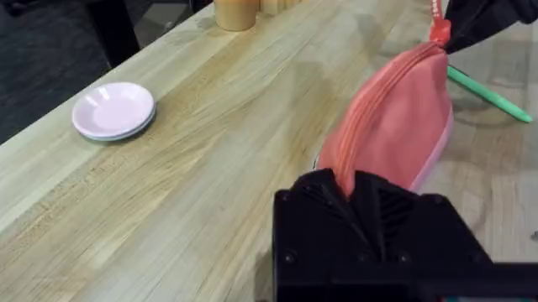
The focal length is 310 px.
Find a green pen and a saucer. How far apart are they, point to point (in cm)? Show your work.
Green pen: pixel (492, 95), depth ≈ 35.4 cm
Saucer: pixel (113, 110), depth ≈ 32.5 cm
Offset in the image plane ≈ 42.4 cm
Depth offset = 35.4 − 32.5 = 2.9 cm
Total distance = √(offset in the image plane² + depth offset²) = √(42.4² + 2.9²) = 42.5 cm
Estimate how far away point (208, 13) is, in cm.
46.8
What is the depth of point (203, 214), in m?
0.26
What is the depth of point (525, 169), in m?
0.30
